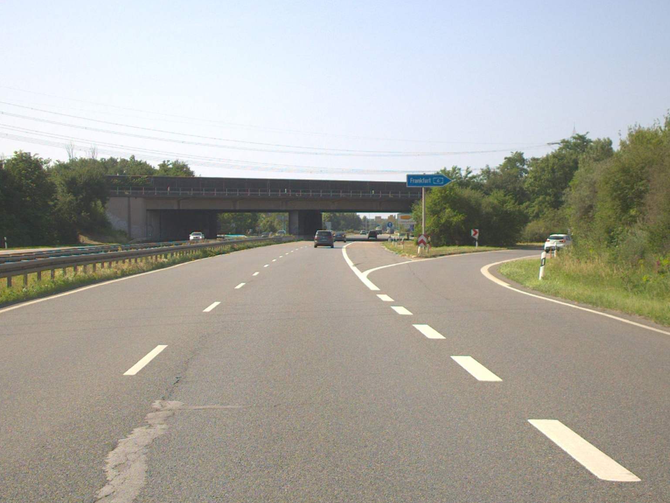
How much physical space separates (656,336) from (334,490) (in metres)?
15.8

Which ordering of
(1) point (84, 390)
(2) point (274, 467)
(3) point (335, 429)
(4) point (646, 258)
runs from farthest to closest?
1. (4) point (646, 258)
2. (1) point (84, 390)
3. (3) point (335, 429)
4. (2) point (274, 467)

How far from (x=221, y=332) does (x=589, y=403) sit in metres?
9.23

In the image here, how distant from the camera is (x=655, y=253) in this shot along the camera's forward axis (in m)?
46.9

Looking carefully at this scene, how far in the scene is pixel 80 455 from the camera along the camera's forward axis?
32.9 feet

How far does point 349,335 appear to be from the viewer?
73.2 ft

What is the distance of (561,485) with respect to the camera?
920 cm

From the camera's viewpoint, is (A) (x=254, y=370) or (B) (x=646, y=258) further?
(B) (x=646, y=258)

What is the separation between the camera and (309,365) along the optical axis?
17023 millimetres

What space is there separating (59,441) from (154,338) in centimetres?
1004

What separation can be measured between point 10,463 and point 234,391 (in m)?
4.67

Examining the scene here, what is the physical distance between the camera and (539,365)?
702 inches

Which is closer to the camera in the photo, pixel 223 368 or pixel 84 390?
pixel 84 390

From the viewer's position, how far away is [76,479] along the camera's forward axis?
29.7ft

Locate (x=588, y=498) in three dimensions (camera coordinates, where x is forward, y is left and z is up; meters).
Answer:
(8.72, -1.47, -1.43)

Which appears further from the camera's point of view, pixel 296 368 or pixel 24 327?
pixel 24 327

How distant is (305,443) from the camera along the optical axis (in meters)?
10.9

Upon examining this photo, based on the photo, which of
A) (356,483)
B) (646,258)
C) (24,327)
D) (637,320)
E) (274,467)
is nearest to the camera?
(356,483)

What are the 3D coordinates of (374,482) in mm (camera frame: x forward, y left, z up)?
(9207, -245, -1406)

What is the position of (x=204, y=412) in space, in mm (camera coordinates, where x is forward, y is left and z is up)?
(12587, 1099, -1344)

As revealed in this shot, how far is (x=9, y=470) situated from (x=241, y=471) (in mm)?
1464

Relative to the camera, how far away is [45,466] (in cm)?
947

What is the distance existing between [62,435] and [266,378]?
453 cm
